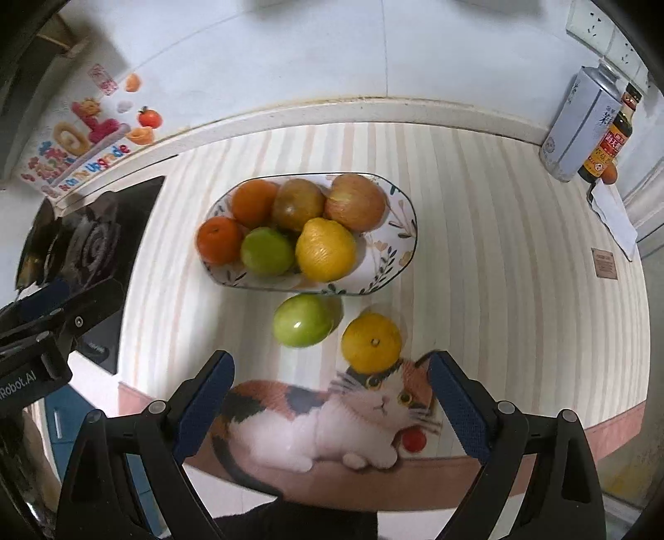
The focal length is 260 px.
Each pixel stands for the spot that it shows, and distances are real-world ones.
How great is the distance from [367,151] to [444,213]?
0.15 metres

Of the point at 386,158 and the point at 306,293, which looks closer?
the point at 306,293

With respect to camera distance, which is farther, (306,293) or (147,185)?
(147,185)

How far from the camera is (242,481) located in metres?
0.24

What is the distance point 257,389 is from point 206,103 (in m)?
0.47

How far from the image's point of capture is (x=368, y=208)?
10.09 inches

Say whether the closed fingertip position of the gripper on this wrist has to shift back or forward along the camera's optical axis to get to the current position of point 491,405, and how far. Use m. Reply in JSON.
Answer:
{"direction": "back", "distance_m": 0.062}

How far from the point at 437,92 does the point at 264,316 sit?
1.364 feet

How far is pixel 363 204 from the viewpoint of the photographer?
0.25 m

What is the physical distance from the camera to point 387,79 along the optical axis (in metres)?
0.29

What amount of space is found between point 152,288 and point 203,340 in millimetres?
143

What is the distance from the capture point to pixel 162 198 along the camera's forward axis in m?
0.40

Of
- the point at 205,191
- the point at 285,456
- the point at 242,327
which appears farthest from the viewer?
the point at 205,191

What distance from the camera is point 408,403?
246mm

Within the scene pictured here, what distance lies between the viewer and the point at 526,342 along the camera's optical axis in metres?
0.24

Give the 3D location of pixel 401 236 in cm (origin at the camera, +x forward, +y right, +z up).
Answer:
(28.2, 8.1, 5.2)

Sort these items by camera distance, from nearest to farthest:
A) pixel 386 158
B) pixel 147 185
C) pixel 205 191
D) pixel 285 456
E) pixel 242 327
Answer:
pixel 285 456 → pixel 242 327 → pixel 386 158 → pixel 205 191 → pixel 147 185

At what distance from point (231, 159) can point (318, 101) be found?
0.18 metres

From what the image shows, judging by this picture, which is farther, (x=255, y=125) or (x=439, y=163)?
(x=255, y=125)

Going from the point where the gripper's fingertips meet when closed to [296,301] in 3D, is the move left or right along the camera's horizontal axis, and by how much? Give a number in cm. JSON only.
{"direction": "left", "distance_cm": 3.4}

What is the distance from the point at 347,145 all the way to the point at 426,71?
17.7cm

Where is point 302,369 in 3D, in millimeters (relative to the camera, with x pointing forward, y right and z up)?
(276, -31, -98)

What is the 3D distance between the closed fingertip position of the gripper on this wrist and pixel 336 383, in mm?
155

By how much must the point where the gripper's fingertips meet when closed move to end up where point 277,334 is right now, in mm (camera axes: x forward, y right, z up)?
(120, -53, -15)

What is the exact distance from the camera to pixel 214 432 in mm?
267

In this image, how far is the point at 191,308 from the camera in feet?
1.05

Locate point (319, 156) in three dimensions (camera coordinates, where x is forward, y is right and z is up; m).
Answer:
(0.358, -0.016, 0.191)
